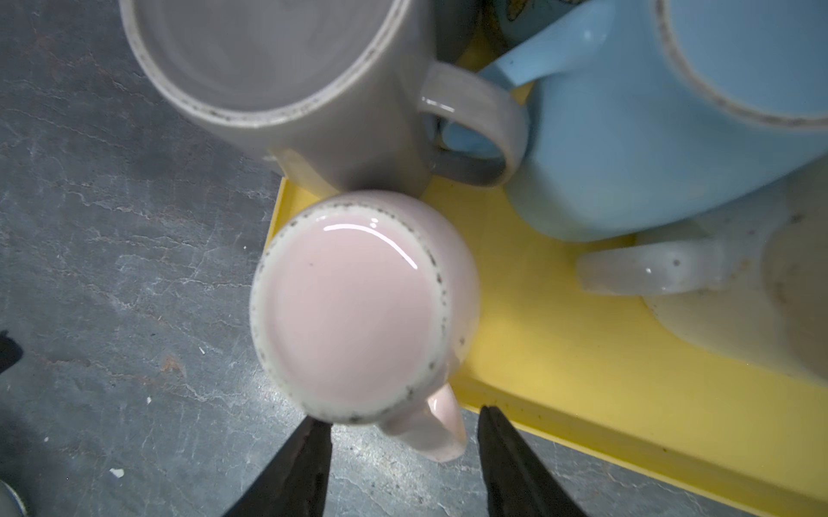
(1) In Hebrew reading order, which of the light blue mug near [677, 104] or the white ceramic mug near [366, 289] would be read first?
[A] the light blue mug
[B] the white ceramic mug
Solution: A
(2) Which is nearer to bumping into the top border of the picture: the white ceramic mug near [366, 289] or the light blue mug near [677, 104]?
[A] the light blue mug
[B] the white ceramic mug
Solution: A
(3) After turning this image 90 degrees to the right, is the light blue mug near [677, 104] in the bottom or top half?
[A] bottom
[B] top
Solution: A
